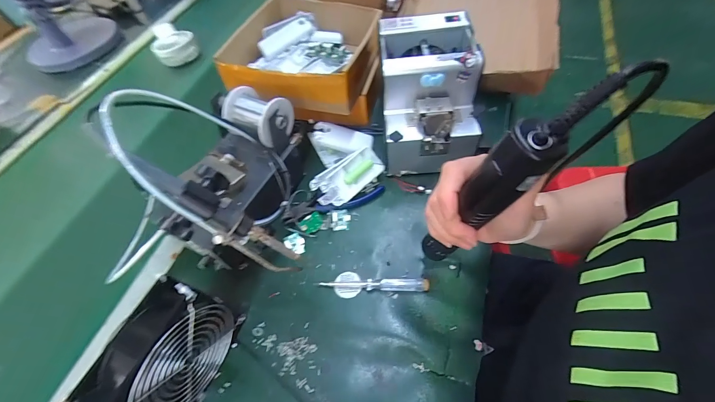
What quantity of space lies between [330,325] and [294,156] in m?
0.234

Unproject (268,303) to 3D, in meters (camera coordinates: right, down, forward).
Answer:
(-0.111, 0.128, 0.391)

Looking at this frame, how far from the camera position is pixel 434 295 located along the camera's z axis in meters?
0.384

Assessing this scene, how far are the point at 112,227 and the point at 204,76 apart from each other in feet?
1.263

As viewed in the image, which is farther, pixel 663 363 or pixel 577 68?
pixel 577 68

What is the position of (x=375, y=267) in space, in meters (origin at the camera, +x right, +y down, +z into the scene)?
(0.024, 0.086, 0.404)

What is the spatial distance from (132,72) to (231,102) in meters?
0.417

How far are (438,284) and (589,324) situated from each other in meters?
0.170

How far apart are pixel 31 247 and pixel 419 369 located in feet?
2.089

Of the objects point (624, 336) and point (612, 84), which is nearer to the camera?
point (612, 84)

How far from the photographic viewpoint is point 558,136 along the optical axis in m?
0.196

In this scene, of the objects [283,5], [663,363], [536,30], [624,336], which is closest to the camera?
[663,363]

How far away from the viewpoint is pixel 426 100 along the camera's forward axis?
0.420m

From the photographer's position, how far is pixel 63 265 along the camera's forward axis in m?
0.536

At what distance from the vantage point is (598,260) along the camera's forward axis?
264 mm

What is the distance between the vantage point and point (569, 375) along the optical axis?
23.3cm

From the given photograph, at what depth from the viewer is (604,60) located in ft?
5.430

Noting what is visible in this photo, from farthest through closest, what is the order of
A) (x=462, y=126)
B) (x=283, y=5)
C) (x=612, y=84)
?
(x=283, y=5) > (x=462, y=126) > (x=612, y=84)

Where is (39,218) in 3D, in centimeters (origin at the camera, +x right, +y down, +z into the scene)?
(-54.0, 3.1, 53.2)

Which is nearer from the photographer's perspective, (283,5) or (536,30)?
(283,5)

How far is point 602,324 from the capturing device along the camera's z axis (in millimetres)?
231

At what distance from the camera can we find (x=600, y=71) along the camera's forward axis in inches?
65.06

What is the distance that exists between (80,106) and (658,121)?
1964 mm
